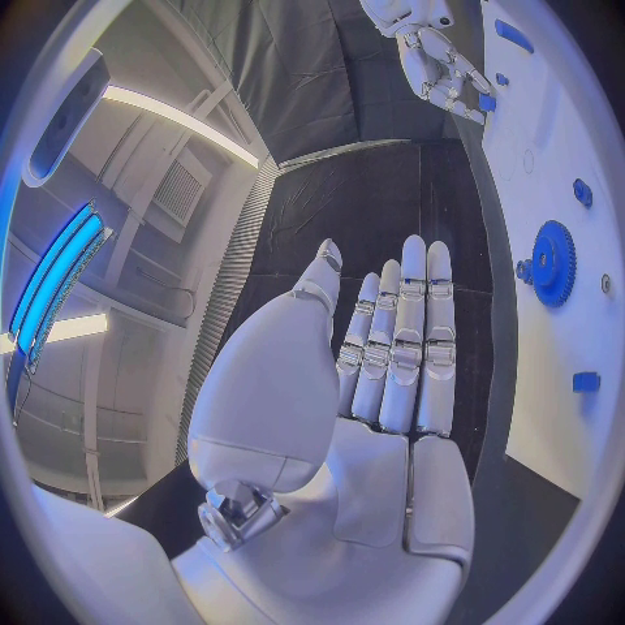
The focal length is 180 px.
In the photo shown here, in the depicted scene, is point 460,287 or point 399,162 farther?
point 399,162

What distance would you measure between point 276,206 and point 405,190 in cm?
87.7

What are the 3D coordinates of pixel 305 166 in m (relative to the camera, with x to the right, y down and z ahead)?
(-0.078, -0.893, 1.159)

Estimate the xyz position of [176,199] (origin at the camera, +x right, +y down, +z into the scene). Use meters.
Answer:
(-1.599, -1.053, 1.508)

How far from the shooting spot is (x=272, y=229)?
3.759 feet

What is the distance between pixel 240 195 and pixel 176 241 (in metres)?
0.88

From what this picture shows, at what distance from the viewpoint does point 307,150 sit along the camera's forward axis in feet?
3.63

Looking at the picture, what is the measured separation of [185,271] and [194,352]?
845mm

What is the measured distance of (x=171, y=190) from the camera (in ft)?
4.67

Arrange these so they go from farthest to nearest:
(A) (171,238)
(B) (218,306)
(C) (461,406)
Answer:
(A) (171,238)
(B) (218,306)
(C) (461,406)

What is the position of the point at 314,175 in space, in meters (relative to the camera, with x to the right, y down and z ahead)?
(-0.009, -0.764, 1.077)

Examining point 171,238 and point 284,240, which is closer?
point 284,240

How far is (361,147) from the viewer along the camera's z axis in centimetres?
94.3

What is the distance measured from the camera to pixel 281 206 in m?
1.16

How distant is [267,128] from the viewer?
38.24 inches

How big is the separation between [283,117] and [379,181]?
744 millimetres

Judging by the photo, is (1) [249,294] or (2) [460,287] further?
(1) [249,294]

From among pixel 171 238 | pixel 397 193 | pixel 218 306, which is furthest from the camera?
pixel 171 238

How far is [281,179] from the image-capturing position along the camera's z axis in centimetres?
126.4

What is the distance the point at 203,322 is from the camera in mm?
1376

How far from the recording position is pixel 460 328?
50.9 cm

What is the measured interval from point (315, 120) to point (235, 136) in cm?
175.4

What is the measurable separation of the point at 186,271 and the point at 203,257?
0.29m
